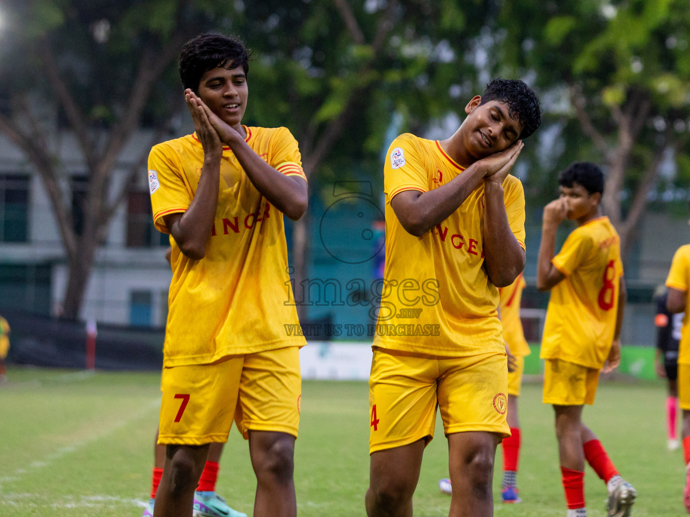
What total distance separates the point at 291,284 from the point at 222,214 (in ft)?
4.26

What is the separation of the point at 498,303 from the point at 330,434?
42.3 ft

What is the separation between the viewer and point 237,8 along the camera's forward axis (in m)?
51.1

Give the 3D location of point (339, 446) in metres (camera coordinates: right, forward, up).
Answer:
(-0.05, 18.31, -2.01)

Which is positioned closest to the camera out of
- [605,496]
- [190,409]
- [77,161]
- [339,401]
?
[190,409]

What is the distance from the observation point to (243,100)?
24.0 ft

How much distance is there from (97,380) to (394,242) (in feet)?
106

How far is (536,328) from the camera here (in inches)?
2292

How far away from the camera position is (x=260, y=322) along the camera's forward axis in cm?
693

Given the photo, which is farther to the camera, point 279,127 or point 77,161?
point 77,161

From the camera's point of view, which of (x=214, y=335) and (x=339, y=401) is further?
(x=339, y=401)

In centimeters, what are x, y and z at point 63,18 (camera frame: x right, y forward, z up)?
(-849, 5181, 726)

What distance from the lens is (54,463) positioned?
1506cm

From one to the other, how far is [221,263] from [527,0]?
133 feet

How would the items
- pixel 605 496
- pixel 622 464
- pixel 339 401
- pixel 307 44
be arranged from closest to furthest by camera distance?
pixel 605 496 < pixel 622 464 < pixel 339 401 < pixel 307 44

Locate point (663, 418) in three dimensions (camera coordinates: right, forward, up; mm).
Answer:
(5058, 27154, -2541)

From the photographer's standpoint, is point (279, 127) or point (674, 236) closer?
point (279, 127)

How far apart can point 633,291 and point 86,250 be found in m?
21.9

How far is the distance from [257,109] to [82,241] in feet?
32.5

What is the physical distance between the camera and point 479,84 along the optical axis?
5012cm

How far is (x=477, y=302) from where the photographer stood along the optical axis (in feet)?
24.1

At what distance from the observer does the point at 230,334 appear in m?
6.88

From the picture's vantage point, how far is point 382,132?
48.7 m
